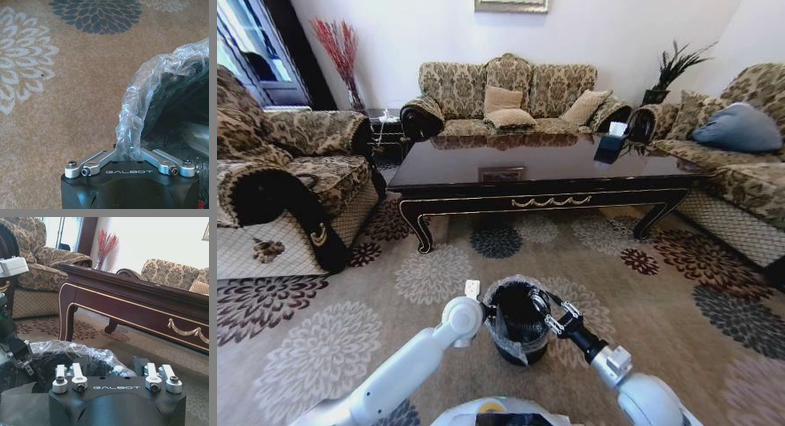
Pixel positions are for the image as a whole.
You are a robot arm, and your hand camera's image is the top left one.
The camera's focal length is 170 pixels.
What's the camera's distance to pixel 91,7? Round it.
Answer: 69 centimetres
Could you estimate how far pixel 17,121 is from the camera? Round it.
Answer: 45 centimetres
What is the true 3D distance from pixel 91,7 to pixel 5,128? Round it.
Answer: 55 centimetres
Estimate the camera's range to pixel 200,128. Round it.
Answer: 23 centimetres
